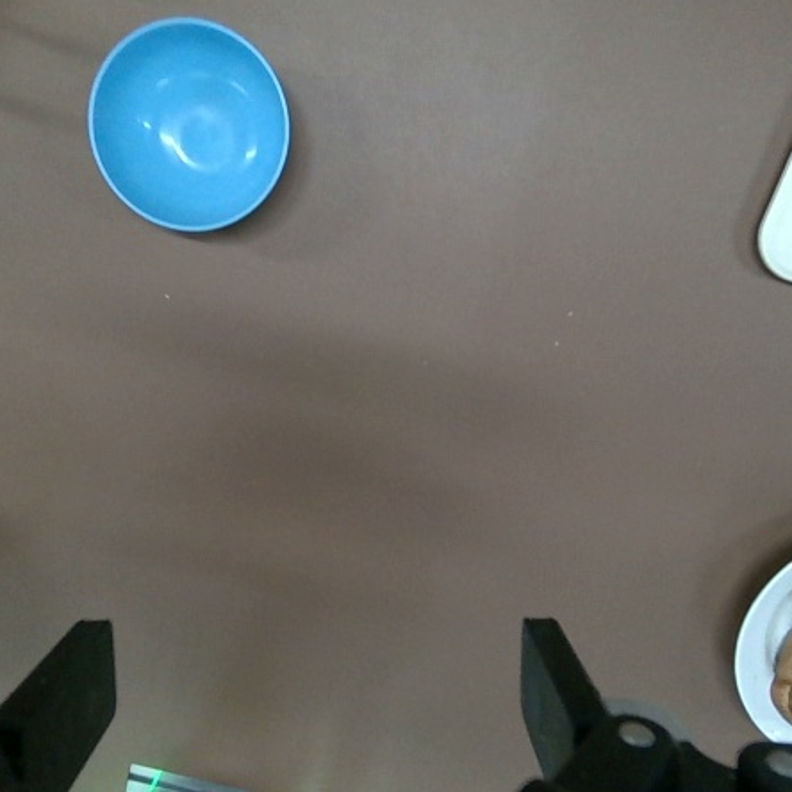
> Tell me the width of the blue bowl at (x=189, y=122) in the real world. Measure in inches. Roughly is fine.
Close to 5 inches.
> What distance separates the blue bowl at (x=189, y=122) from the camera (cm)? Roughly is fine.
The camera is 49 centimeters from the blue bowl at (x=189, y=122).
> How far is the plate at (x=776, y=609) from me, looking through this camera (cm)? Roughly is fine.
56 centimeters or so.
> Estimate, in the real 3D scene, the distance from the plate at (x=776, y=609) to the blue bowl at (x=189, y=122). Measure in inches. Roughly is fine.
23 inches or so.
